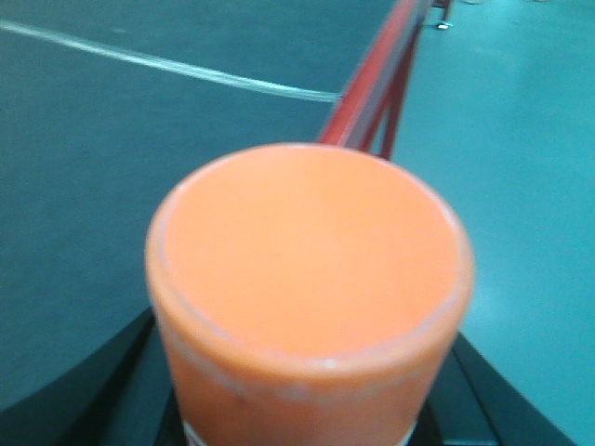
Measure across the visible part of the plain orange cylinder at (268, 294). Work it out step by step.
Physical size ≈ 5.0 cm
Edges: (151, 294), (470, 294)
Size in the image = 470 - 151 = 319 px
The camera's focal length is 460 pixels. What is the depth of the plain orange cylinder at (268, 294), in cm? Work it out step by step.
Distance = focal length · physical size / size in the image = 460 · 5.0 / 319 = 7.2 cm
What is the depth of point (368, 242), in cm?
8.3
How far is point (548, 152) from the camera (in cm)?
187.5
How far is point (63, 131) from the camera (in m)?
0.60
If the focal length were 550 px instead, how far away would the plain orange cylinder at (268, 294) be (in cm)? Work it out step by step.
Distance = focal length · physical size / size in the image = 550 · 5.0 / 319 = 8.6 cm
